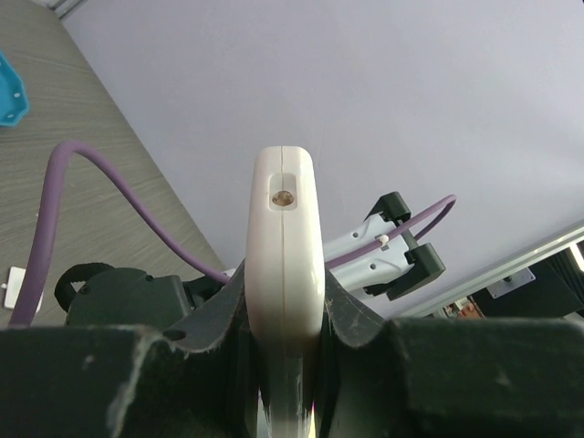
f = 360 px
- What's the camera depth reading for the spot at pixel x=350, y=283?
- 323 mm.
- How much distance separates the camera from the spot at pixel x=194, y=230?
- 810 mm.
- How far into the scene is the spot at pixel x=464, y=215, counting from the camera?
- 818 mm.
